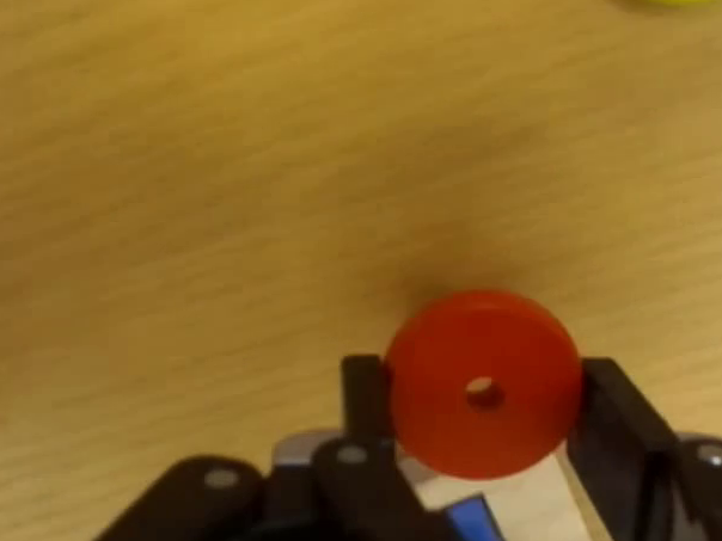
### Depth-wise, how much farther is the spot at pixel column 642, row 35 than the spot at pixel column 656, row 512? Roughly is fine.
0.04 metres

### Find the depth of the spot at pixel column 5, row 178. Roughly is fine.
0.17 metres

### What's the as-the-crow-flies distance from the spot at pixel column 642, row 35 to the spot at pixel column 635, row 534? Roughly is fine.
0.09 metres

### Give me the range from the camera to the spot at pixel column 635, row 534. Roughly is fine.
0.14 metres

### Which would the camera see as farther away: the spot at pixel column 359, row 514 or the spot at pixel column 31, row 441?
the spot at pixel column 31, row 441

